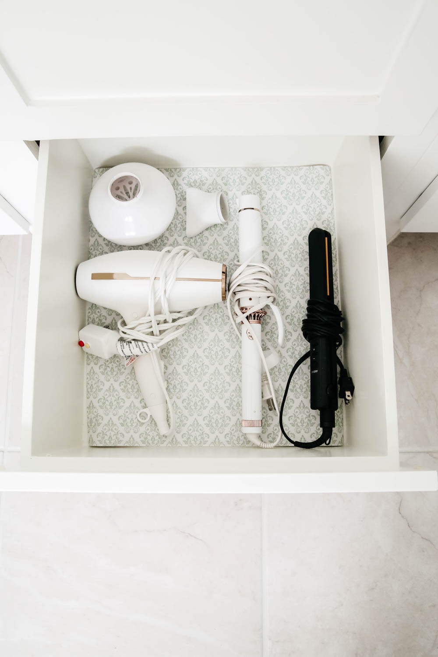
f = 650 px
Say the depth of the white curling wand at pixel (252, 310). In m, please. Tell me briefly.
I'd estimate 0.885 m.
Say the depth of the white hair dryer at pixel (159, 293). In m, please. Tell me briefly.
I'd estimate 0.872 m.
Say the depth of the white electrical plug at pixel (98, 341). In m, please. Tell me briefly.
I'd estimate 0.892 m.
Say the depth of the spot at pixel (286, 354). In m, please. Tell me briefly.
I'd estimate 0.927 m.
